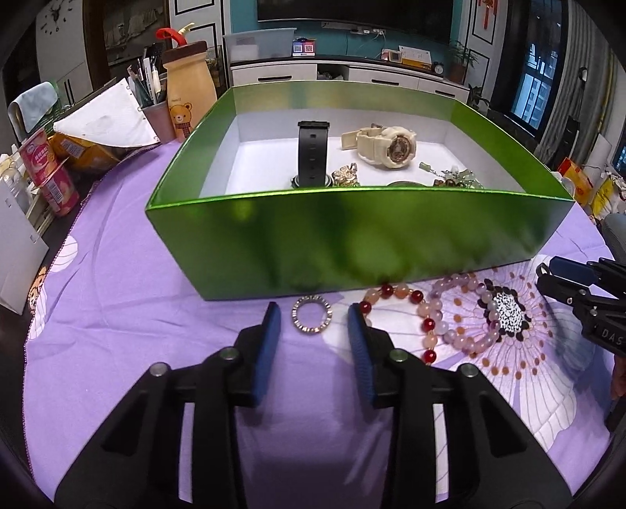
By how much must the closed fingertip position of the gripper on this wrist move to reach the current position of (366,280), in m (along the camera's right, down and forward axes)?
(0.030, -0.017, 0.002)

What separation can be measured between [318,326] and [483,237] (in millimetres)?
109

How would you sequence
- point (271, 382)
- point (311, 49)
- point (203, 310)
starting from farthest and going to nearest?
point (311, 49), point (203, 310), point (271, 382)

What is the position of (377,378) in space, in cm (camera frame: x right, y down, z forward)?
(2.1, 4.3, 6.9)

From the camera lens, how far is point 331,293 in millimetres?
139

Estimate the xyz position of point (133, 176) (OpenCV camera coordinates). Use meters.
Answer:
(-0.221, -0.088, 0.226)

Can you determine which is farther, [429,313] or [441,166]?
[441,166]

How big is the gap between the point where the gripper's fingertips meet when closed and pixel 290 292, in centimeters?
1.6

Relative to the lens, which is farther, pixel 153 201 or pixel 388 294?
pixel 388 294

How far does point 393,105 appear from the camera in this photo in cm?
23.7

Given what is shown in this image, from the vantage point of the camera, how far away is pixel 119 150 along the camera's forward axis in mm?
250

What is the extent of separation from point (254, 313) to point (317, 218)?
71 millimetres

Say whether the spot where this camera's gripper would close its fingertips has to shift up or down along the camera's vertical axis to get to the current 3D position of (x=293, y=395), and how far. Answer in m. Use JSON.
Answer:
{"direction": "down", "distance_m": 0.037}

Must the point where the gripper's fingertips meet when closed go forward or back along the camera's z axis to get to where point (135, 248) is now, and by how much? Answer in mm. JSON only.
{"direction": "forward", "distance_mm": 26}

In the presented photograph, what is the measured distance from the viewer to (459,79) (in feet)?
5.127

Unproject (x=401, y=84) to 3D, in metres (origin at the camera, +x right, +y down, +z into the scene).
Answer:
(0.706, -1.303, 1.498)

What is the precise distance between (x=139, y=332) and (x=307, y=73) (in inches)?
71.63

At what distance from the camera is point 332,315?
0.427 feet

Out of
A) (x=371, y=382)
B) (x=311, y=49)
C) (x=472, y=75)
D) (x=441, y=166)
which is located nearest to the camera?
(x=371, y=382)

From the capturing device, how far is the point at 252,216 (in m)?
0.086

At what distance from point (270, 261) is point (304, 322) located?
0.042 meters

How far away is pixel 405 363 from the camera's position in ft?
0.234

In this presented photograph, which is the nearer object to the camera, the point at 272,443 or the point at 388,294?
the point at 272,443

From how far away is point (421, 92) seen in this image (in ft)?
0.730

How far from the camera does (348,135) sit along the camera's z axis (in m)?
0.237

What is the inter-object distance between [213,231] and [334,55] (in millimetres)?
2051

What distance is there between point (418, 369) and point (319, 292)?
7.8 centimetres
